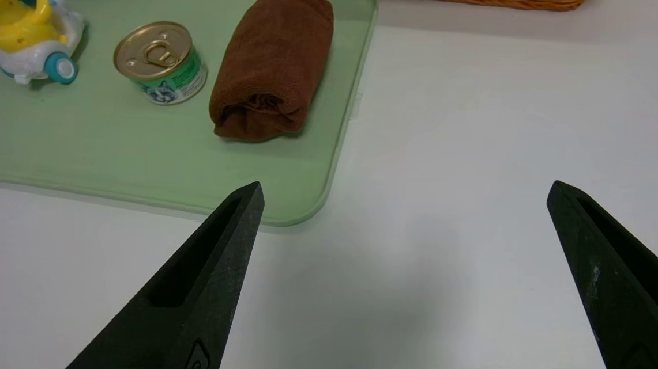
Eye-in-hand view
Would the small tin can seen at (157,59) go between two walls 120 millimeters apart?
Yes
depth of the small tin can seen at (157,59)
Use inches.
Around 12.2 inches
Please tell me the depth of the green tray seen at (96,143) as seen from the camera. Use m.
Around 0.318 meters
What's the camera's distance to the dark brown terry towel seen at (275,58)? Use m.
Around 0.260 meters
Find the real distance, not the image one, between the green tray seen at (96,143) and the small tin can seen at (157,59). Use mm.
Around 90 millimeters
